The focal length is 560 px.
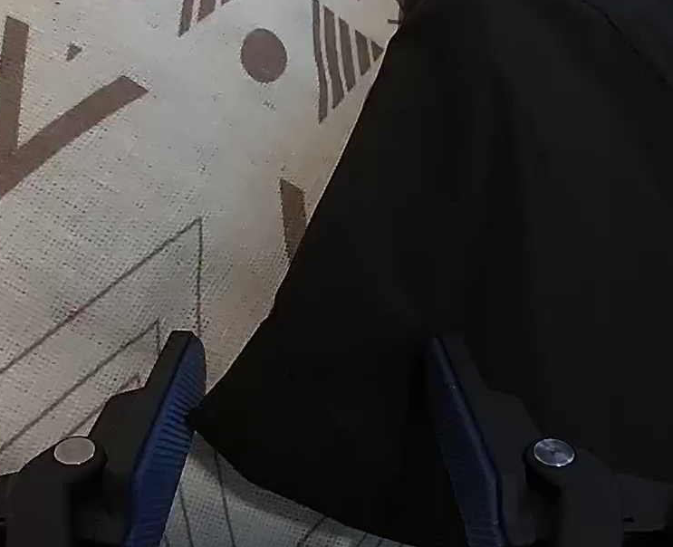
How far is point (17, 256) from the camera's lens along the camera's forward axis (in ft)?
0.330

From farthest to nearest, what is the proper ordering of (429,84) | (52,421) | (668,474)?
(668,474) > (429,84) > (52,421)

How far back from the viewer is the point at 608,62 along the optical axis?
0.201 m

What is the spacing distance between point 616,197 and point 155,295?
16.0 cm

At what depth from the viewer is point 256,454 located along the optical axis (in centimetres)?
11.5

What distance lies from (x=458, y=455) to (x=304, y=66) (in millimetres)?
113

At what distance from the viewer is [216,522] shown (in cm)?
11.1

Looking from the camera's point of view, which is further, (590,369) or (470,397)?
(590,369)

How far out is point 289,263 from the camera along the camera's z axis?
0.135 metres

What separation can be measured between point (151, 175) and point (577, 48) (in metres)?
0.167

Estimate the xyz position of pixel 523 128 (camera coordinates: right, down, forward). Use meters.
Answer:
(0.058, -0.043, 0.159)

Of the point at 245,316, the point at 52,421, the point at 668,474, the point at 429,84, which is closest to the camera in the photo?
the point at 52,421

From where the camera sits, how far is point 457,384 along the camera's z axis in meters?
0.103

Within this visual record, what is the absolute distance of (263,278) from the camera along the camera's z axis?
0.130m

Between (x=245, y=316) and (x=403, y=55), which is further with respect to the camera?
(x=403, y=55)

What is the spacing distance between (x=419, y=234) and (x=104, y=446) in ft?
0.297

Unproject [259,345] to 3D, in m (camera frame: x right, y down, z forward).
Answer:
(-0.016, 0.016, 0.119)

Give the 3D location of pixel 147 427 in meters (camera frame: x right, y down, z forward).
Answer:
(-0.030, 0.026, 0.085)

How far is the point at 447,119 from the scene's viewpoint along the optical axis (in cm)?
14.9

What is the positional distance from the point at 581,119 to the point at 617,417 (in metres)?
0.105

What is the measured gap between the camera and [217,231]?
0.127 metres

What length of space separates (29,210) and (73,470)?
5.8 cm
